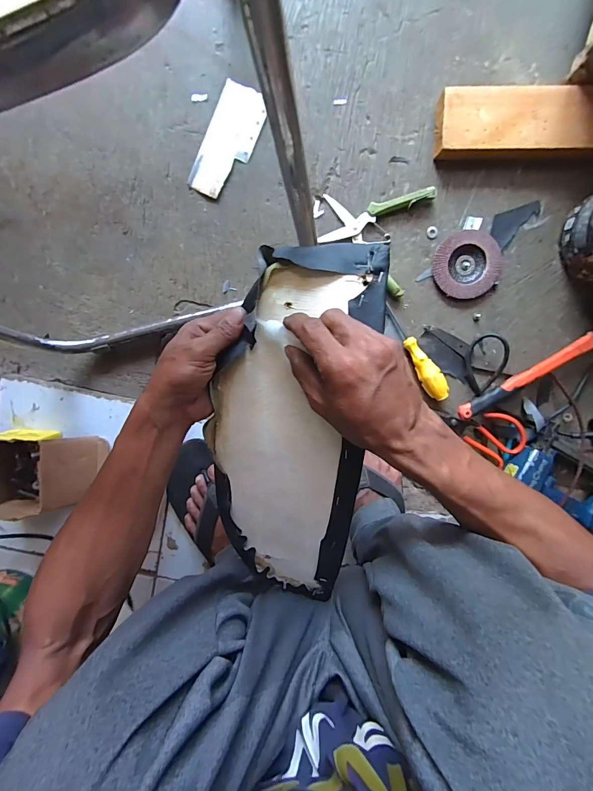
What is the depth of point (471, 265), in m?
0.530
